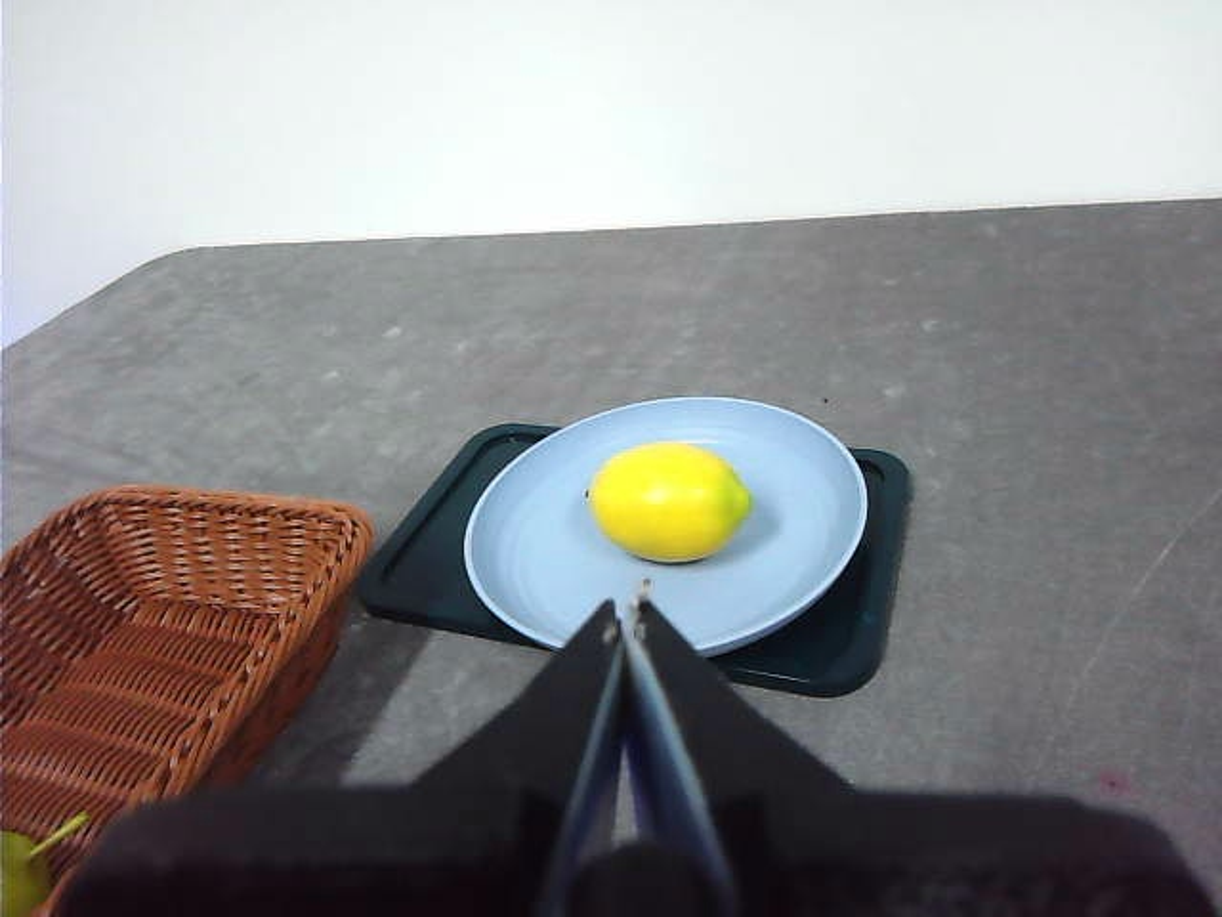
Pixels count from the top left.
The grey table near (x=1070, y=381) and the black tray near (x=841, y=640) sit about 24 cm from each other.
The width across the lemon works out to 7 cm.
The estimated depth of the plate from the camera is 44 cm.
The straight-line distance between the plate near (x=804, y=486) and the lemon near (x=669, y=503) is 9 cm.
